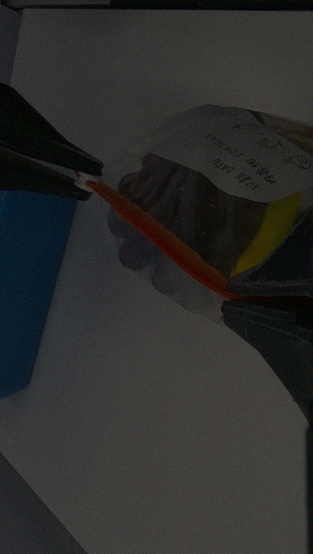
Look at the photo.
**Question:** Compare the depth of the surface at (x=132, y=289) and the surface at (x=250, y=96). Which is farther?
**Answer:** the surface at (x=132, y=289)

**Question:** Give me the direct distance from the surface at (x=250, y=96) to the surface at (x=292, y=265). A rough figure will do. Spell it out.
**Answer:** three hundred eighty-six millimetres

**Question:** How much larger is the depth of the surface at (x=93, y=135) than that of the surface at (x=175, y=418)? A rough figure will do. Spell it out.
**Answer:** ninety millimetres

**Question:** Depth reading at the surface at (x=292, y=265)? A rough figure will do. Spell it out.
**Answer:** eighty-five millimetres

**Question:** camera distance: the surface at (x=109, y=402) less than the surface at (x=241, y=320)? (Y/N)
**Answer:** N

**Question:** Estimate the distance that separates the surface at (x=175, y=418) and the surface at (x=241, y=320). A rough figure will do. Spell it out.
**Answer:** three hundred ninety-three millimetres

